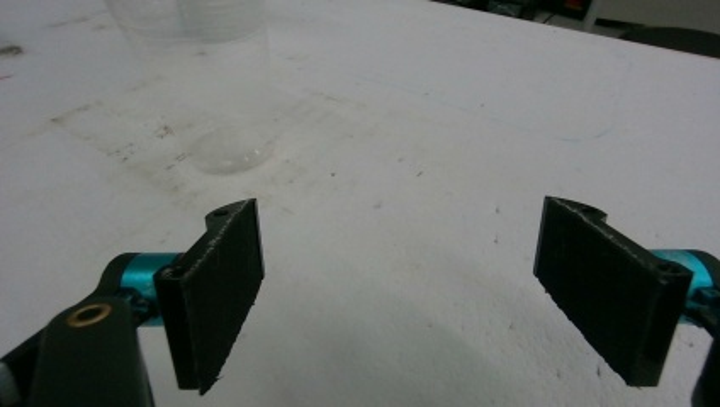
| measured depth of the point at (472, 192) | 7.2 inches |
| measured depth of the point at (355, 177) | 7.5 inches |
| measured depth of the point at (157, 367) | 4.2 inches |
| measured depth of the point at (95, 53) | 11.7 inches |
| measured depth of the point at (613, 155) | 8.1 inches |
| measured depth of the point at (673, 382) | 4.7 inches |
